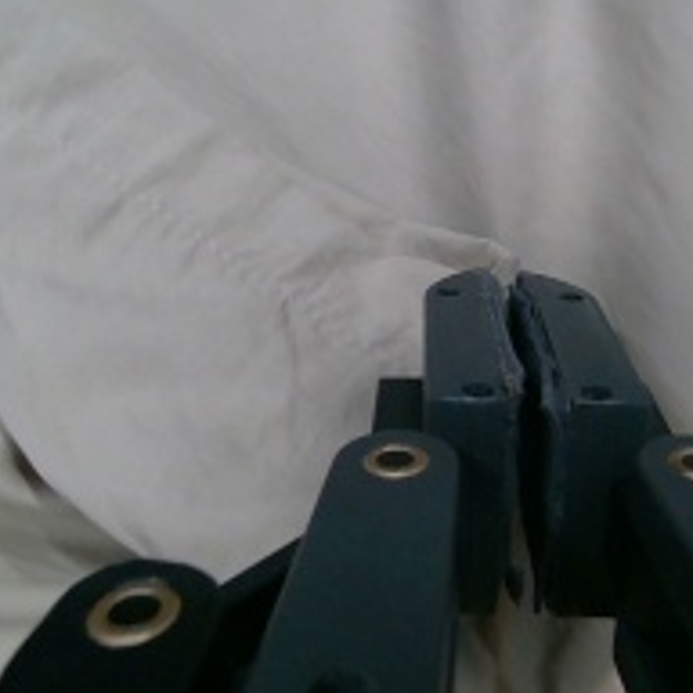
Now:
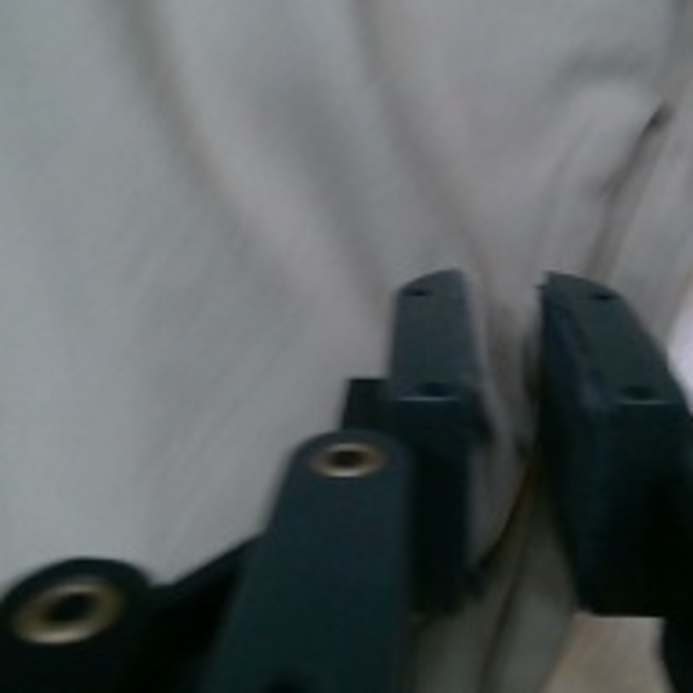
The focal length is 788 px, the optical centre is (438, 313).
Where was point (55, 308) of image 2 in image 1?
[241, 474]
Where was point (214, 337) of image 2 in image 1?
hidden
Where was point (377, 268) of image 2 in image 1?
hidden
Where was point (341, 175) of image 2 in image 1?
hidden
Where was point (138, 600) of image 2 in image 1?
on the gripper
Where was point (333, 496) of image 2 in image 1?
on the gripper
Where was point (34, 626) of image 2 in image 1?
on the gripper
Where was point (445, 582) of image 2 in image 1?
on the gripper
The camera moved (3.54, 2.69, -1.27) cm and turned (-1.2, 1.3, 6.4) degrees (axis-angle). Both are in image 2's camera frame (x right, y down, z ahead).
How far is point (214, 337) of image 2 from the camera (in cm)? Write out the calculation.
Same point in image 1: hidden, so can't triangulate
Depth ≈ 11.6 cm
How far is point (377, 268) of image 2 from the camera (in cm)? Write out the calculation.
Same point in image 1: hidden, so can't triangulate
Depth ≈ 12.0 cm
